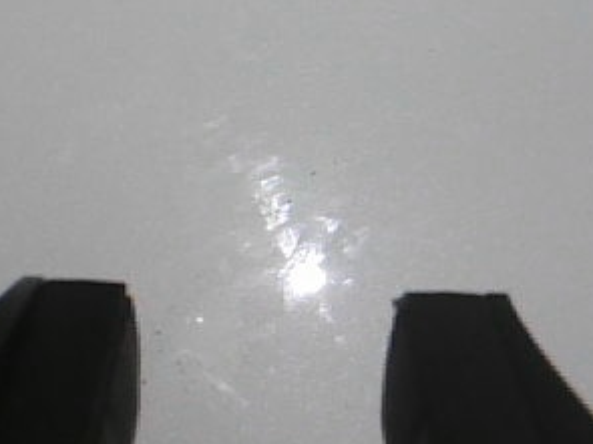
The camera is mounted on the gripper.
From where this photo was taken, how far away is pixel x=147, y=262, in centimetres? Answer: around 42.3 centimetres
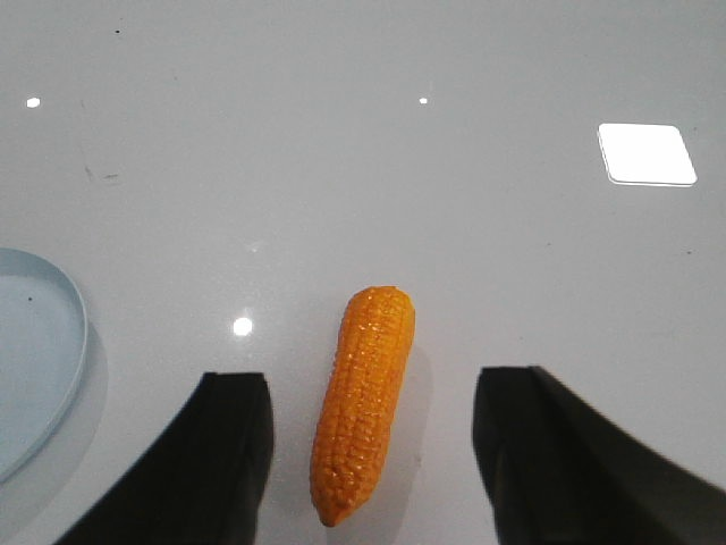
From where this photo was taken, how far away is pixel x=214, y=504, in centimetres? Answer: around 7.7 centimetres
